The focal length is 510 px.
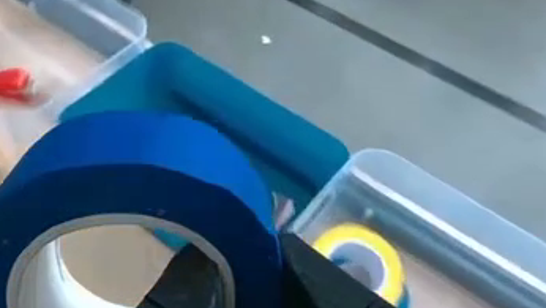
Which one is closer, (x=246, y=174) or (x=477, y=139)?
(x=246, y=174)

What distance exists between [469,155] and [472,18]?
0.724 meters

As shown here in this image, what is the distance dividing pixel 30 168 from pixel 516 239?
37.3 centimetres

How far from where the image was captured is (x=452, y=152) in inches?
64.88

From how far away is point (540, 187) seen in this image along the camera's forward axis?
1.614 m

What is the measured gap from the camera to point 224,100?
42.5cm

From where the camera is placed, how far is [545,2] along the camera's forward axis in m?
2.245

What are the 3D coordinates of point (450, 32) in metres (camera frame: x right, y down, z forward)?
(0.657, -0.455, 2.035)

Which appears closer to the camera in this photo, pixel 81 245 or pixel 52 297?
pixel 52 297

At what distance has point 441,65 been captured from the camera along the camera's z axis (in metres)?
1.904

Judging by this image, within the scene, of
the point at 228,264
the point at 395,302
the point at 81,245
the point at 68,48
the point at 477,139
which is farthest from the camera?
the point at 477,139

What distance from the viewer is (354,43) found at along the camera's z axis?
1918 mm

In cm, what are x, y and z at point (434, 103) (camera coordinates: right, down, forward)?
(52.5, -16.5, 177.5)

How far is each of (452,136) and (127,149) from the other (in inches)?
67.23

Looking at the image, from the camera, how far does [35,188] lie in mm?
82

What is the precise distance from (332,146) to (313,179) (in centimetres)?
4.1

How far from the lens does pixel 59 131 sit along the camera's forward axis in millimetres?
95
